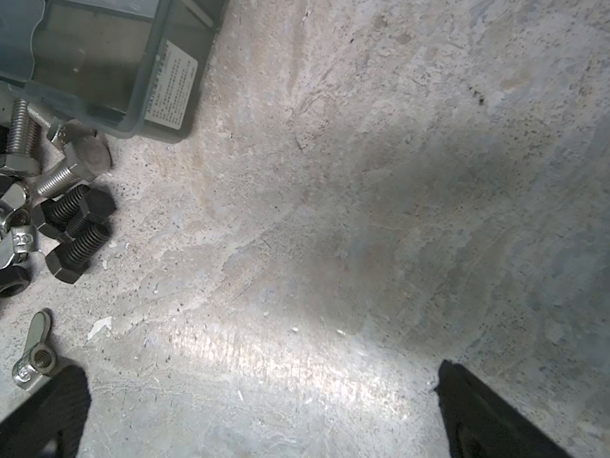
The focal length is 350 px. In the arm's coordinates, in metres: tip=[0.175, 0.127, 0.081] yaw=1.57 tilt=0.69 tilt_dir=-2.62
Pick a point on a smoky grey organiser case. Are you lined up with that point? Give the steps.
Smoky grey organiser case: pixel (172, 52)
Spot straight below the gripper: (317, 316)
Error right in the picture: about -0.056 m
Error up in the picture: about 0.114 m
Picture right, in the arm's axes = (cos(yaw), sin(yaw)) = (cos(1.57), sin(1.57)) = (0.001, 1.000)
Picture up, in the arm's axes = (-sin(yaw), cos(yaw)) = (-1.000, 0.001)
Move = error right * picture right + error up * picture up = -0.056 * (0.001, 1.000) + 0.114 * (-1.000, 0.001) = (-0.114, -0.056) m
Target = tip + move = (0.175, 0.127) + (-0.114, -0.056) = (0.061, 0.071) m
Length of the move = sqrt((-0.114)^2 + (-0.056)^2) = 0.127 m
Lined up (within 0.02 m)? 0.127 >= 0.02, so no
